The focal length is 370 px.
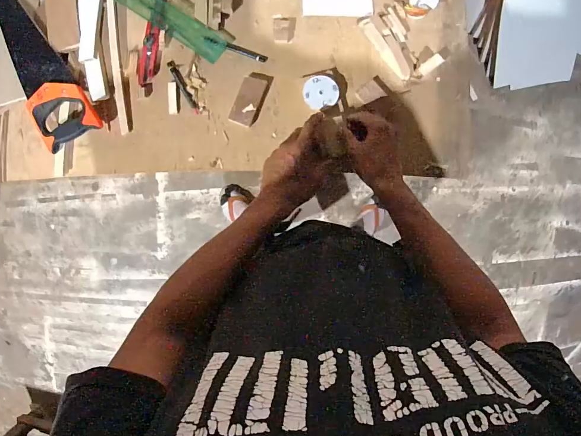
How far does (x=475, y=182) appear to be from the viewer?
4.528 feet

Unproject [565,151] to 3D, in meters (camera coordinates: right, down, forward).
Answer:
(1.343, -0.348, 1.408)

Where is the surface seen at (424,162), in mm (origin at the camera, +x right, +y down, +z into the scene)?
(226, -96, 587)

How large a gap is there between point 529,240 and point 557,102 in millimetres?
682

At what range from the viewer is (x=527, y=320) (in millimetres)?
1478

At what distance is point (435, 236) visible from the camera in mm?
429

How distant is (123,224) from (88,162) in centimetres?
97.5

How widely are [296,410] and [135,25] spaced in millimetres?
655

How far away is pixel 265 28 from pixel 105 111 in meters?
0.315

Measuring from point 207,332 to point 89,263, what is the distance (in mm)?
1476

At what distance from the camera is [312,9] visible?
0.555 metres

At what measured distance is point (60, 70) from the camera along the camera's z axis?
0.543 meters

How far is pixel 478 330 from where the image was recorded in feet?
1.005

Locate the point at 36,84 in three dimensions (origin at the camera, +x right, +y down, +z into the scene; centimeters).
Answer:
(-47.8, -25.4, 52.9)

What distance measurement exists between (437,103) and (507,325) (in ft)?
1.334

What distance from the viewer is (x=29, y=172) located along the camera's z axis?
627 mm

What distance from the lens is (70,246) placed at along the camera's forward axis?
148.3cm

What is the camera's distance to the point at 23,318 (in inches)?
66.23
